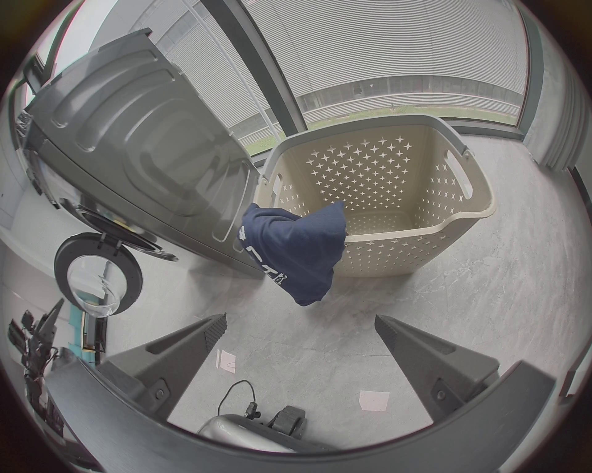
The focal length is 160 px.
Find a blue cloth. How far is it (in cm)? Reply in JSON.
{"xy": [297, 250], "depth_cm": 21.2}
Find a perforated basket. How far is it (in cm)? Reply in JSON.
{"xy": [412, 186], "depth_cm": 38.1}
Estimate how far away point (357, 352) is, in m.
0.38
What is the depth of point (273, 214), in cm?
25.7
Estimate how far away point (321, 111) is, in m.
0.68
